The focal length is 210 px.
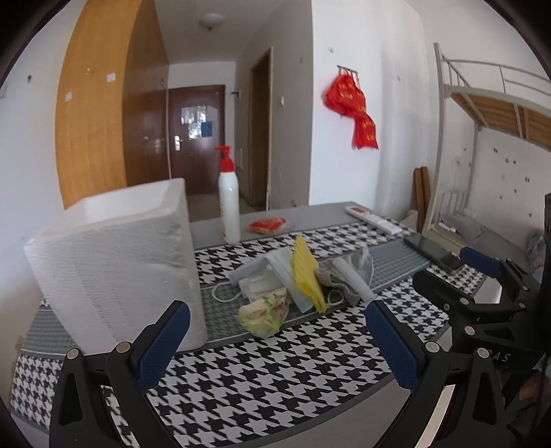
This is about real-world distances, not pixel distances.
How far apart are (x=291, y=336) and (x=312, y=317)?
0.139 feet

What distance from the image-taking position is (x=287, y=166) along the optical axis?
1.77m

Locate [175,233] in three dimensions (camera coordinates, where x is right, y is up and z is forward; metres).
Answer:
(-0.079, 0.005, 0.151)

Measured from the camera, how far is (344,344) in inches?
8.66

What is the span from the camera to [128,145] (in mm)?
1091

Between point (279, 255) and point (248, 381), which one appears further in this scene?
point (279, 255)

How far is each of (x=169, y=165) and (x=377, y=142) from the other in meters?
3.29

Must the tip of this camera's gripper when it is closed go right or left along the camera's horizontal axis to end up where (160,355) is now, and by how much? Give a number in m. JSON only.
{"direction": "left", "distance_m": 0.049}

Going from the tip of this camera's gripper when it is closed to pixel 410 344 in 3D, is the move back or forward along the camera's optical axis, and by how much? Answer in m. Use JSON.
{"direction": "back", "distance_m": 0.065}

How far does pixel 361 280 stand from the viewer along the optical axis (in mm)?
308

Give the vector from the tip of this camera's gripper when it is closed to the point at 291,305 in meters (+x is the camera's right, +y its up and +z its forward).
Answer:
(0.020, -0.055, 0.151)

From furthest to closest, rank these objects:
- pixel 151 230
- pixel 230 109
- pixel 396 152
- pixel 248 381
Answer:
pixel 230 109
pixel 396 152
pixel 248 381
pixel 151 230

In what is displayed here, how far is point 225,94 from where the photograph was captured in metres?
3.05

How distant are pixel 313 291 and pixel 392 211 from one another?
2093 millimetres

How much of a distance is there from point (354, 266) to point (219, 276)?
0.764 feet

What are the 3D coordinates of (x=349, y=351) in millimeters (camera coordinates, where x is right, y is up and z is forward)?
(82, -128, 210)

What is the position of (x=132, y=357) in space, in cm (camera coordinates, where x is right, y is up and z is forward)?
(-5.5, -4.5, 5.8)

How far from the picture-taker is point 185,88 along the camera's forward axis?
8.938ft

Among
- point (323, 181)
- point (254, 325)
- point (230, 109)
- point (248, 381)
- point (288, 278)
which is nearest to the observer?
point (248, 381)

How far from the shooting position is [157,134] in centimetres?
215.6

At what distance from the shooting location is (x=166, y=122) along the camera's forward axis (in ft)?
9.36

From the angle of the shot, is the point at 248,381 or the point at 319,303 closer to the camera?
the point at 248,381

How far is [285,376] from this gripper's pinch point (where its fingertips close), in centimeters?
11.8

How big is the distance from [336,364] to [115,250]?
0.24 metres

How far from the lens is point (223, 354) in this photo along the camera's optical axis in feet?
0.68

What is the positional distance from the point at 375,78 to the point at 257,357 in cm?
201.3
